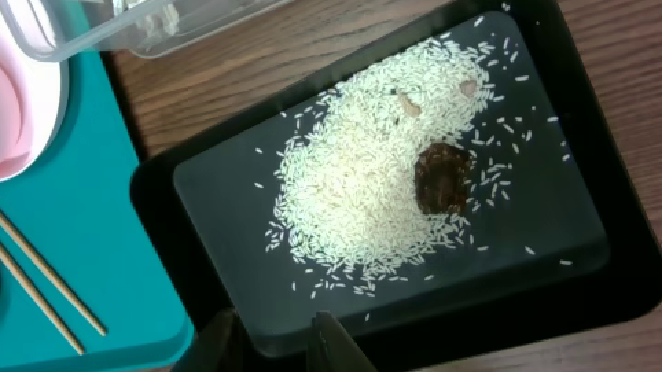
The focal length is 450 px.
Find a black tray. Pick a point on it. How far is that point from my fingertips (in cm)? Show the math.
Where the fingertips would meet: at (271, 334), depth ≈ 9.5 cm
Black tray: at (506, 298), depth ≈ 27.8 cm
Ahead = object depth - fingertip depth = 27.8 - 9.5 = 18.3 cm
Right of the fingertips ≈ 14.7 cm
Down from the fingertips ≈ 4.5 cm
Distance = √(ahead² + right² + down²) = √(18.3² + 14.7² + 4.5²) = 23.9 cm
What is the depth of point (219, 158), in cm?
31.8
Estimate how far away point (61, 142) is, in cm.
35.8
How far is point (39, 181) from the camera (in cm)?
37.4
